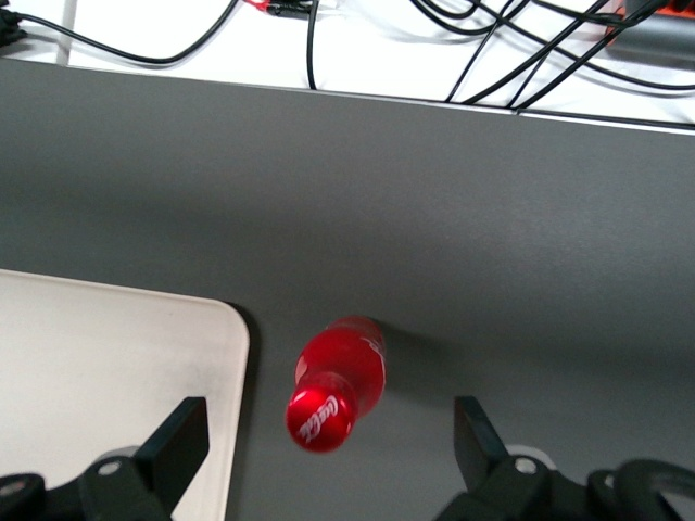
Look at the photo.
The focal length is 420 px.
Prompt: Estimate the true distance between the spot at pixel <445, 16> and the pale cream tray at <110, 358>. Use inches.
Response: About 16.0in.

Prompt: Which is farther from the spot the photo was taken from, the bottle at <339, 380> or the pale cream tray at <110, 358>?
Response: The pale cream tray.

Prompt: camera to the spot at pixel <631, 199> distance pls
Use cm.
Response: About 33.4cm.

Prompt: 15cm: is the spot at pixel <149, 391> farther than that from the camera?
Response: Yes.

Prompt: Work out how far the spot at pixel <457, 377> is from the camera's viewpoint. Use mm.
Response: About 336mm.

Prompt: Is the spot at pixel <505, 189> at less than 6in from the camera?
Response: No.

